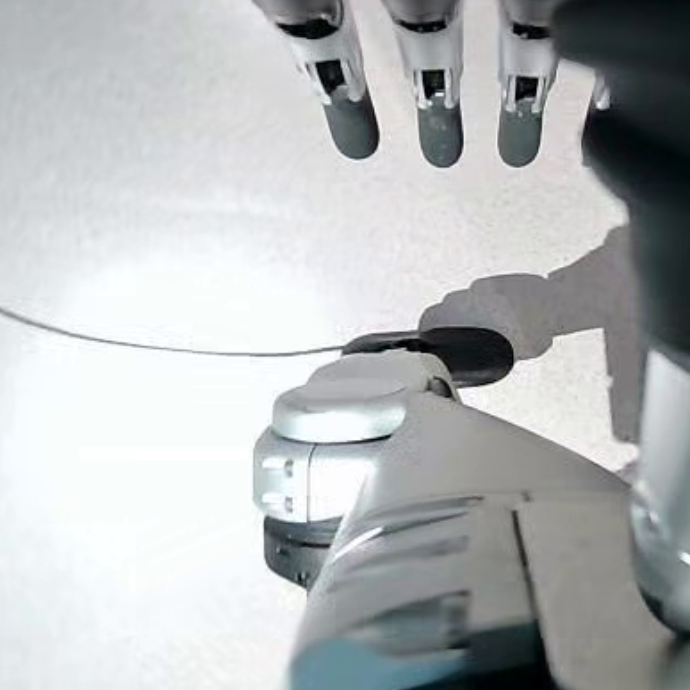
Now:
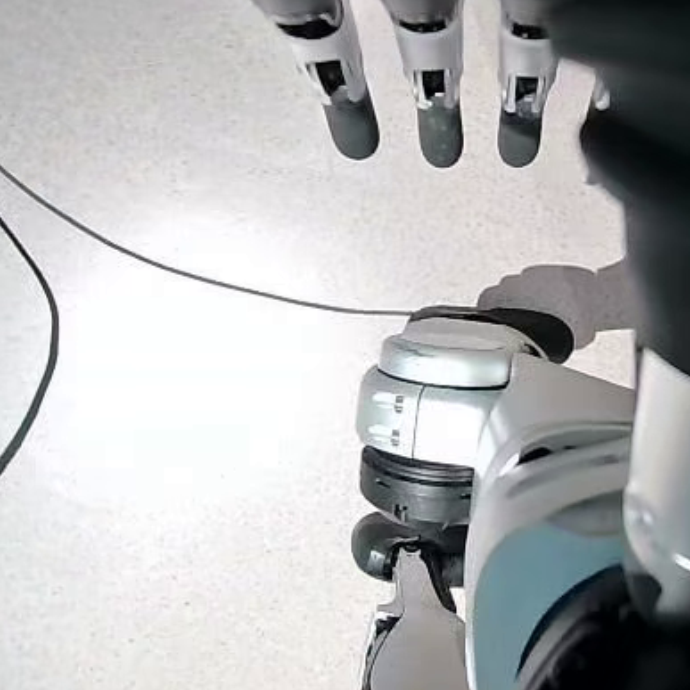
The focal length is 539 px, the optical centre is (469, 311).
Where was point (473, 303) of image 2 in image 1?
[415, 324]
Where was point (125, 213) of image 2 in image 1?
[34, 278]
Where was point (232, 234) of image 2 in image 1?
[149, 287]
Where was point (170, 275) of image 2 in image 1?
[89, 337]
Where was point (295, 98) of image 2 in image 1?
[197, 141]
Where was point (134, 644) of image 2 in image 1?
out of view
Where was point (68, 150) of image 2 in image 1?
out of view
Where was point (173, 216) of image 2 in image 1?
[85, 276]
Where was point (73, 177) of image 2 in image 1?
out of view
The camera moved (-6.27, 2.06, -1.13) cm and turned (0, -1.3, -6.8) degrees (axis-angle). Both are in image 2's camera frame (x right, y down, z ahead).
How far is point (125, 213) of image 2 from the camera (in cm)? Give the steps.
Same point in image 1: (34, 278)
Lens distortion: too large to triangulate
Depth ≈ 61.3 cm
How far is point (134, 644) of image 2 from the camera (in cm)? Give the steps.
Same point in image 1: out of view, so can't triangulate
Depth ≈ 63.8 cm
